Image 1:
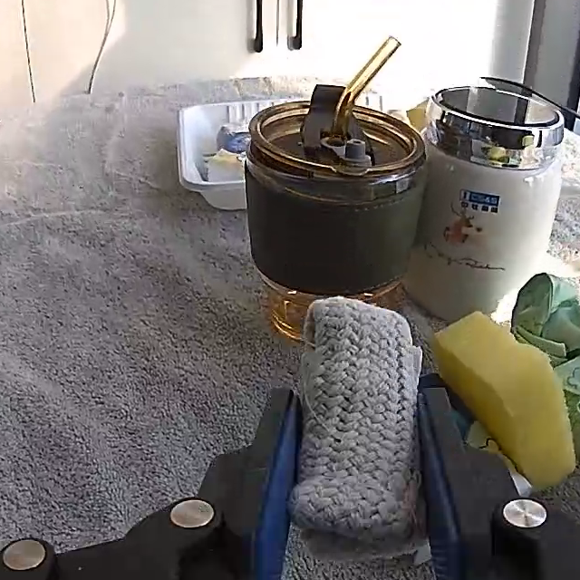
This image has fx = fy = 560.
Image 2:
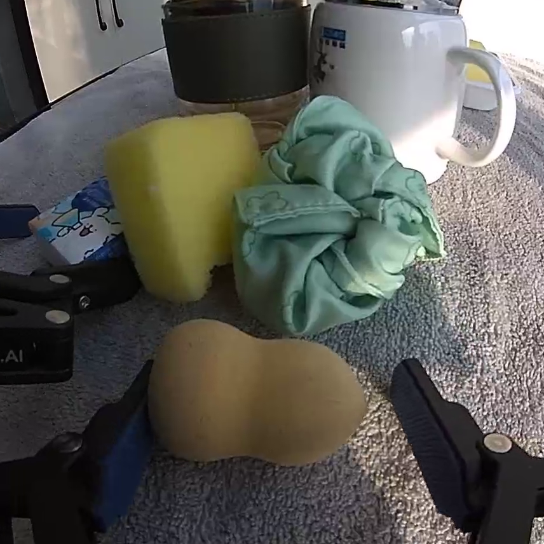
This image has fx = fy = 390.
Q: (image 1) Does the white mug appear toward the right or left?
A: right
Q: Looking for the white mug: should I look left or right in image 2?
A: right
